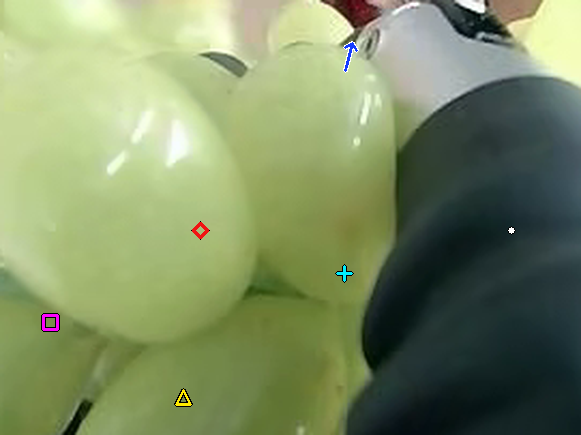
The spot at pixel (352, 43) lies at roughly 9.8 centimetres from the camera.
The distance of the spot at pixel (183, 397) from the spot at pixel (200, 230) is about 2.2 centimetres.
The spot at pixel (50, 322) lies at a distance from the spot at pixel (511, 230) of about 6.4 centimetres.
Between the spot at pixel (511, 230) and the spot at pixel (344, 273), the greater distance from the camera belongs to the spot at pixel (344, 273).
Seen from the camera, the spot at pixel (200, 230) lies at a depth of 7.1 centimetres.
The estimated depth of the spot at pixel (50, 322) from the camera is 9.6 centimetres.
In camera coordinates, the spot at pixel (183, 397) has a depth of 8.2 centimetres.
